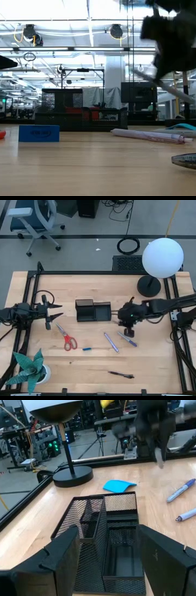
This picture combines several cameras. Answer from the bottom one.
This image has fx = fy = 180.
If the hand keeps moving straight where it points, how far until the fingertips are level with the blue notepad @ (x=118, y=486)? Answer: 42.4 centimetres along the approach axis.
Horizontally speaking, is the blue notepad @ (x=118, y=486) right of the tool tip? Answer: yes
